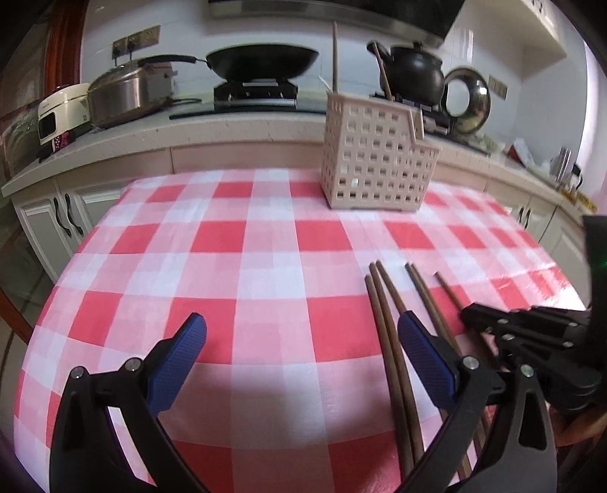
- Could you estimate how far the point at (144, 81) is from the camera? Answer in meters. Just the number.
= 0.425
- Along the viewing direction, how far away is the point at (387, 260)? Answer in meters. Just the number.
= 0.233
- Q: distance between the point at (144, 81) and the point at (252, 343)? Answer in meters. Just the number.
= 0.744
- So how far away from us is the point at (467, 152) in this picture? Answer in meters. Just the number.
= 0.382
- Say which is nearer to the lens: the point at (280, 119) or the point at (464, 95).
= point at (280, 119)
